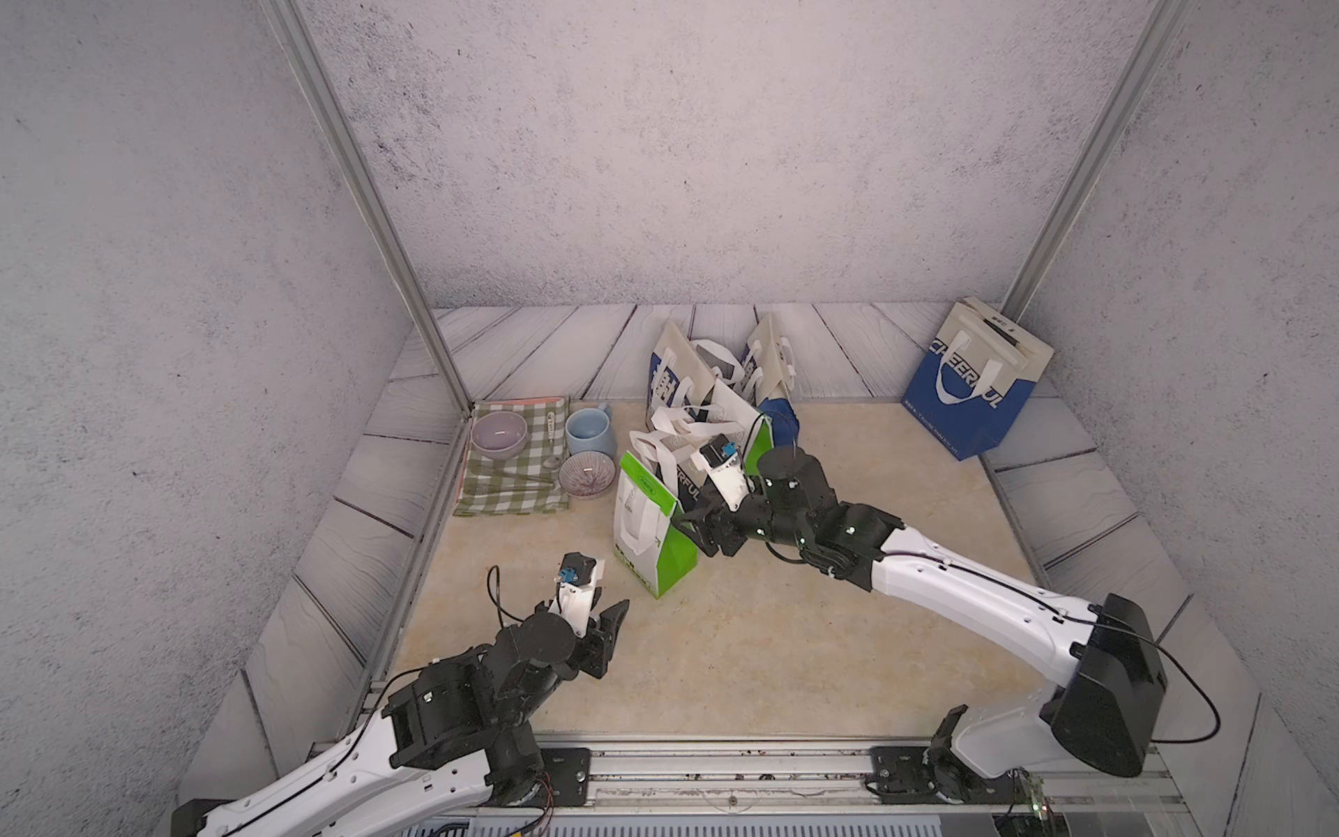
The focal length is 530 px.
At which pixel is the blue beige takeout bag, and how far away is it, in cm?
(980, 365), 99.6 cm
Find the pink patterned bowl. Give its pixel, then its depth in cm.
(589, 473), 108.5 cm
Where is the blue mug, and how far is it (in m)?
(588, 428), 1.124 m
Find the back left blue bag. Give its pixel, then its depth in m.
(678, 375), 1.020 m
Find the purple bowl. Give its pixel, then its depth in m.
(499, 436), 1.130 m
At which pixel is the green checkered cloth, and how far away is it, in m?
(530, 480), 1.090 m
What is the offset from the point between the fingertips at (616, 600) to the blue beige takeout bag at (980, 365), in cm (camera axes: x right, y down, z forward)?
65.1, -35.8, 28.6
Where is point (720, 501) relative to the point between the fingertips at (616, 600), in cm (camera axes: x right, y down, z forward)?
13.6, -13.8, -4.8
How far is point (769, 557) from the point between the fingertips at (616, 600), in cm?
21.3
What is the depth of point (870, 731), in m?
0.792
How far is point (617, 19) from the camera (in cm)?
73.1
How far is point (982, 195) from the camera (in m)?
0.910
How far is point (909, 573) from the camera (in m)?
0.513
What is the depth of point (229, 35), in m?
0.647
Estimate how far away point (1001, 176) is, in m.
0.892
